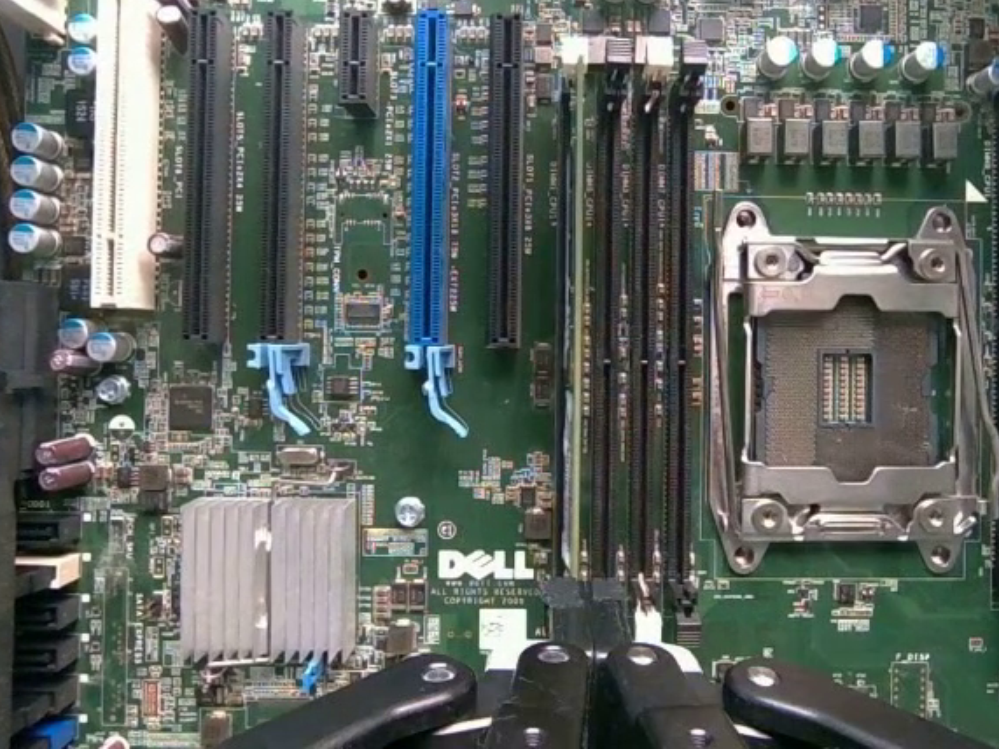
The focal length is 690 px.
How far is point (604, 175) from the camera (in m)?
0.193
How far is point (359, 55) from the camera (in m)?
0.186
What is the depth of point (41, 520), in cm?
18.3
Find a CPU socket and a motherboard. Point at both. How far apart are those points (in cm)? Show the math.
CPU socket: at (849, 438), depth ≈ 19.2 cm
Motherboard: at (478, 266), depth ≈ 19.4 cm
Difference in the image plane ≈ 11.5 cm
Depth difference = 19.4 − 19.2 = 0.2 cm
Distance = √(difference in the image plane² + depth difference²) = √(11.5² + 0.2²) = 11.5 cm
